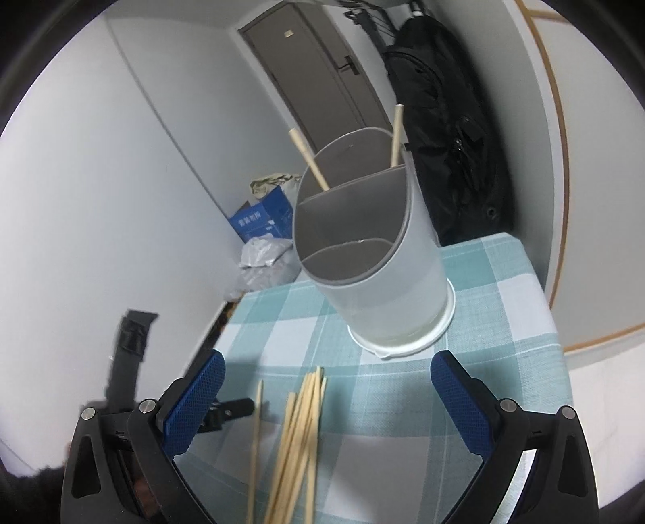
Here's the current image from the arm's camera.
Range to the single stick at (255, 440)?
0.208 metres
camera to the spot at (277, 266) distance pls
1.183 metres
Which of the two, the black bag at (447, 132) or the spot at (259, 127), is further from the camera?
the spot at (259, 127)
